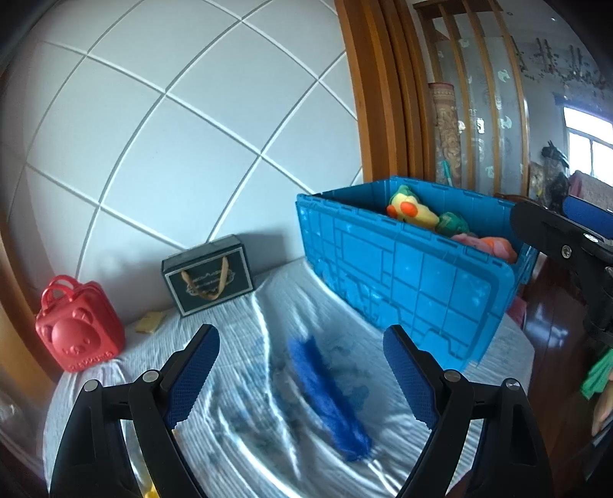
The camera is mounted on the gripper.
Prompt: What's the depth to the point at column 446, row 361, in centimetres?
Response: 32.9 centimetres.

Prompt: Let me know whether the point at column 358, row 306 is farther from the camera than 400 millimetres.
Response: Yes.

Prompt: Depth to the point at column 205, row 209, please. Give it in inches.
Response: 29.9 inches.

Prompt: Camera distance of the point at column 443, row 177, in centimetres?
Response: 114.0 centimetres.

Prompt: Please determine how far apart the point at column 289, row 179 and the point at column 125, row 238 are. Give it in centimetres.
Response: 64.8 centimetres.

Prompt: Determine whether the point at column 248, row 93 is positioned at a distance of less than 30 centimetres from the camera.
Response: No.

